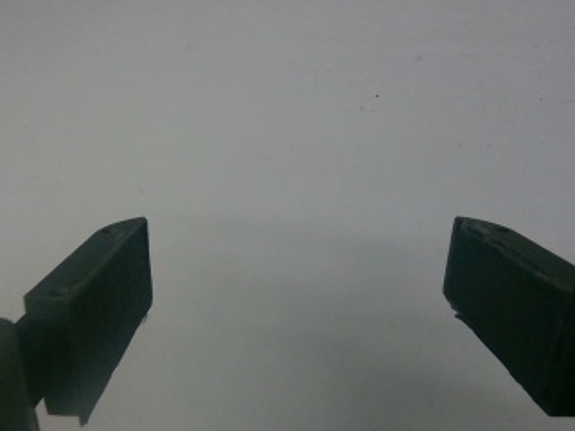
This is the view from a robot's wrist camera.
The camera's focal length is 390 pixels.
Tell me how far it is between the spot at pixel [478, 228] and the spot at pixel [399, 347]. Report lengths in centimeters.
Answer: About 6.5 centimeters, straight-line.
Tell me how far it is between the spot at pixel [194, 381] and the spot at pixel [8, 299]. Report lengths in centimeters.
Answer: About 9.7 centimeters, straight-line.
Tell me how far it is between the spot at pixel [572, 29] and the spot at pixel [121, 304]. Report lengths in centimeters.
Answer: About 27.0 centimeters, straight-line.
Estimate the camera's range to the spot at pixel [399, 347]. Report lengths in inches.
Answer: 5.5 inches from the camera.
